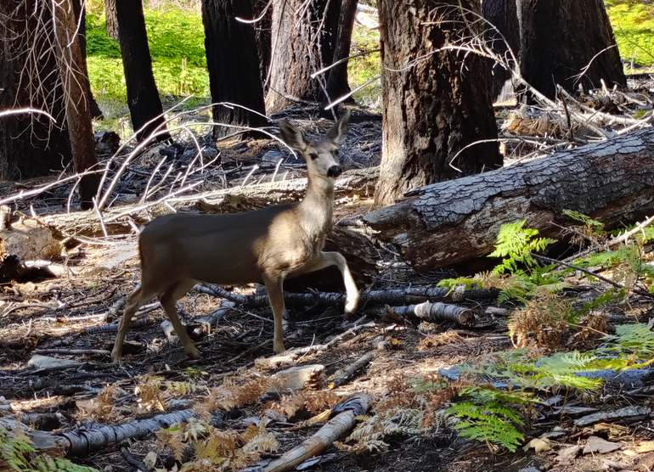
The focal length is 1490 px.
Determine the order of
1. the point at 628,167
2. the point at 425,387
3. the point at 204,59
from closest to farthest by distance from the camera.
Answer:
the point at 425,387 < the point at 628,167 < the point at 204,59

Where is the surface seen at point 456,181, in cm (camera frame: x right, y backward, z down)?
(114, -1317, -48)

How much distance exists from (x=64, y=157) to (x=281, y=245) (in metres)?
14.3

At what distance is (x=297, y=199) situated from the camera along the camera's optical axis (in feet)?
59.7

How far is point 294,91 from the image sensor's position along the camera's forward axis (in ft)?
100

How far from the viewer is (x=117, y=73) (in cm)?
4682

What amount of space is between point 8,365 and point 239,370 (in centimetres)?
216

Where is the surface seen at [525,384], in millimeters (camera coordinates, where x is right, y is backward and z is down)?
(898, -6757, 675)

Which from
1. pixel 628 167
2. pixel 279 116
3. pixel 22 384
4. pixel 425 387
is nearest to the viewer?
pixel 425 387

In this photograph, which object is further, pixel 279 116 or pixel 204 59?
pixel 204 59

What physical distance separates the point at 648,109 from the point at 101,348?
1062 cm

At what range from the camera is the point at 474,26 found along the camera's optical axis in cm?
1590

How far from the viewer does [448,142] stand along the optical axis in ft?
52.5

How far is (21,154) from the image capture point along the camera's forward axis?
25.4 metres

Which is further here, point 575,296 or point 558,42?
point 558,42

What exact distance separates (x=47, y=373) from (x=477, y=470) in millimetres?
5721

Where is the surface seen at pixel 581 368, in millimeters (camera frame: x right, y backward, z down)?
(1152, -6758, 598)

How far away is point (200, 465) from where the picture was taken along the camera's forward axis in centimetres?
693

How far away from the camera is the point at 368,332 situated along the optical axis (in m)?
12.0

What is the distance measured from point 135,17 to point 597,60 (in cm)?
822

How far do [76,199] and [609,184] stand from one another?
11956 mm

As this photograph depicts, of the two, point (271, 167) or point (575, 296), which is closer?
point (575, 296)

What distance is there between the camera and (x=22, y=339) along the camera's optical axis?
1329cm
